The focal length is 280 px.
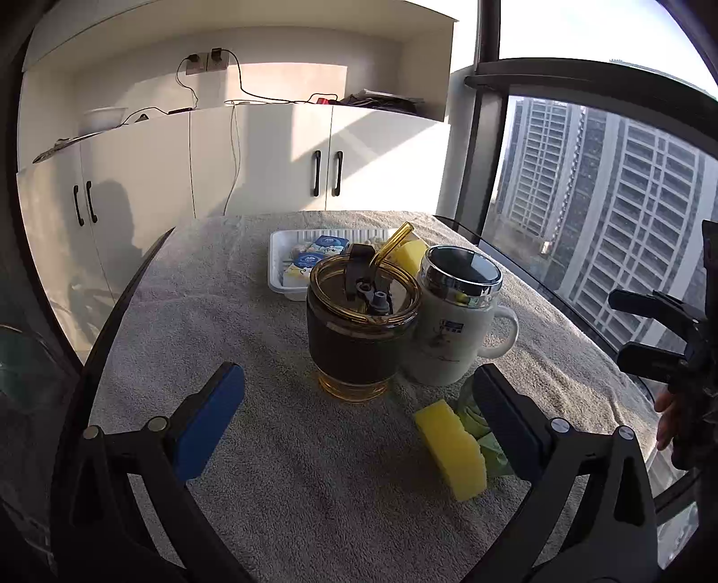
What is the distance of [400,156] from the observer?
0.762 meters

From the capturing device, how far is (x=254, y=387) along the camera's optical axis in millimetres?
239

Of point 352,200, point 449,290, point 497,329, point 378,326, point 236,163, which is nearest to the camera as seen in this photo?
point 378,326

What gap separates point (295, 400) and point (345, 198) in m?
0.660

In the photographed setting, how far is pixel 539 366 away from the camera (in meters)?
0.286

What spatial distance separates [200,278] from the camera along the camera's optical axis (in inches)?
15.02

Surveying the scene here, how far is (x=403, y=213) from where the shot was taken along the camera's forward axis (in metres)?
0.749

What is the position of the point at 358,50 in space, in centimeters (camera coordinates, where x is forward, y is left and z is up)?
(84.6, -0.7, 98.7)

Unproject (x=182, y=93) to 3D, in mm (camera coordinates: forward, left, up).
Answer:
(724, 682, 759)

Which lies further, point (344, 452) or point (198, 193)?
point (198, 193)

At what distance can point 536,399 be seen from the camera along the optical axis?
0.790 ft

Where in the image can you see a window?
(606, 202)

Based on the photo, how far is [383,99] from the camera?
765 mm

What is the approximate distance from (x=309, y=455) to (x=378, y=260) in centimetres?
16.2

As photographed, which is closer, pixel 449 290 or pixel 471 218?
pixel 449 290

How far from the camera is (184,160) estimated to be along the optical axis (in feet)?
1.887

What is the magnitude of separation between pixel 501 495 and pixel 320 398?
187mm

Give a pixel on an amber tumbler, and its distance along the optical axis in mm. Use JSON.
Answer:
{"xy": [359, 332], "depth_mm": 182}

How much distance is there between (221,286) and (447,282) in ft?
1.019
